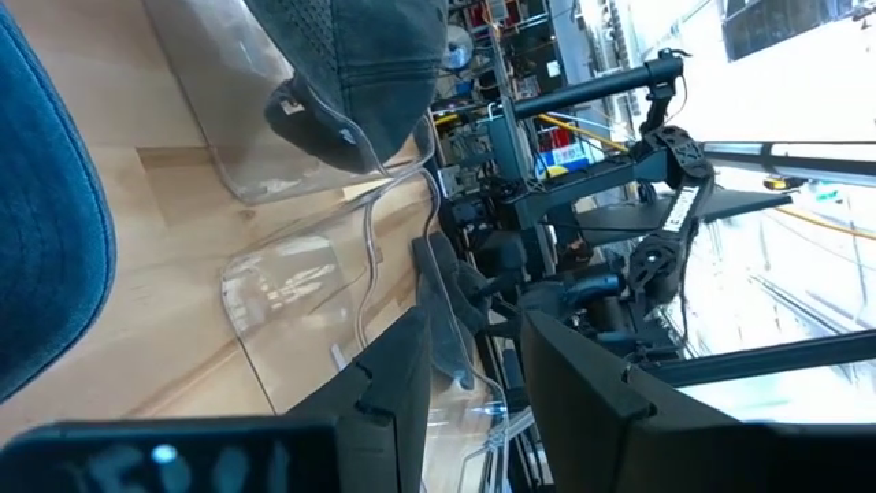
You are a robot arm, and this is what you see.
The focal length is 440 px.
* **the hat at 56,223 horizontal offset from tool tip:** left by 134 millimetres
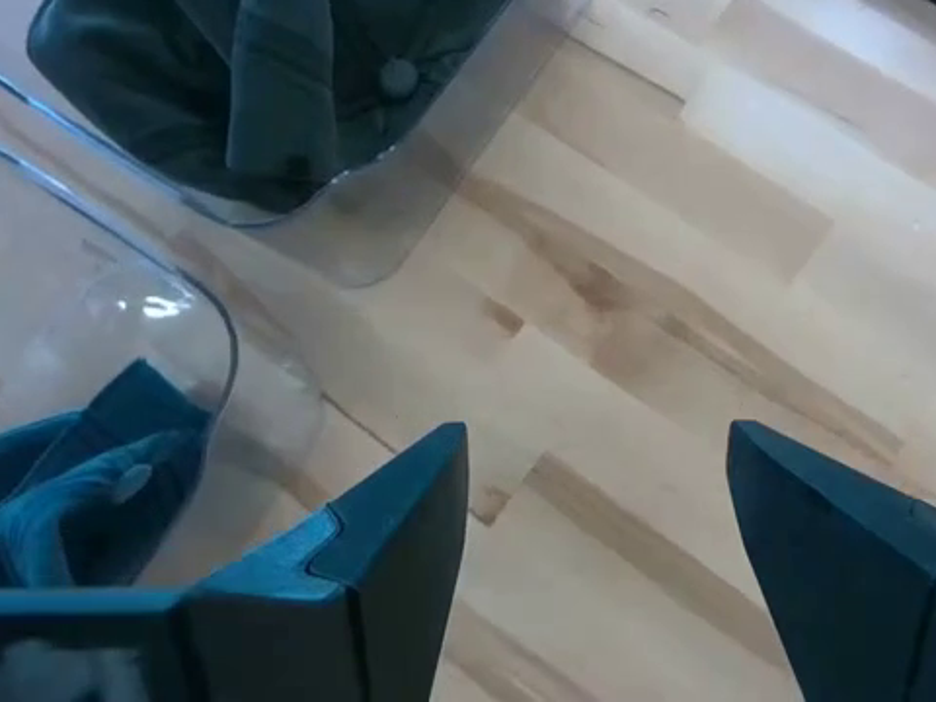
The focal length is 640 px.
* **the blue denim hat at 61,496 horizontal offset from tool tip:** left by 167 millimetres
